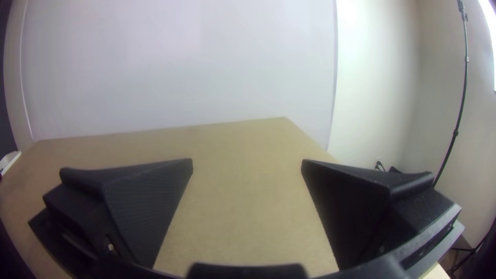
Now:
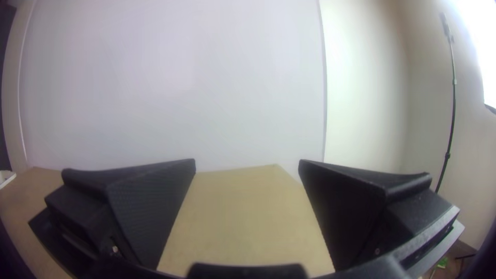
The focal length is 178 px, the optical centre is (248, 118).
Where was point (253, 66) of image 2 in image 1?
[262, 22]
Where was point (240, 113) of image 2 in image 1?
[249, 68]
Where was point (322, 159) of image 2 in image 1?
[330, 122]
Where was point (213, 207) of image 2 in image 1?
[219, 161]
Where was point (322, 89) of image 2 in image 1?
[333, 49]
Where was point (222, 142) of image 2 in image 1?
[230, 98]
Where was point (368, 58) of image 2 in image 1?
[380, 25]
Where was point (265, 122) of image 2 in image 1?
[274, 78]
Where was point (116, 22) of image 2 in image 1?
out of view
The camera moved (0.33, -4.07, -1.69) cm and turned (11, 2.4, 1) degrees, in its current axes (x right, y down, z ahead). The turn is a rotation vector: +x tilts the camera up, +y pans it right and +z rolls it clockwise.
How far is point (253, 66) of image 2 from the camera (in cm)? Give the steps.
In image 1: (262, 22)
Lens distortion: too large to triangulate
Depth ≈ 67.2 cm
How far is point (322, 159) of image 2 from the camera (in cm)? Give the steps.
In image 1: (330, 122)
Lens distortion: too large to triangulate
Depth ≈ 81.3 cm
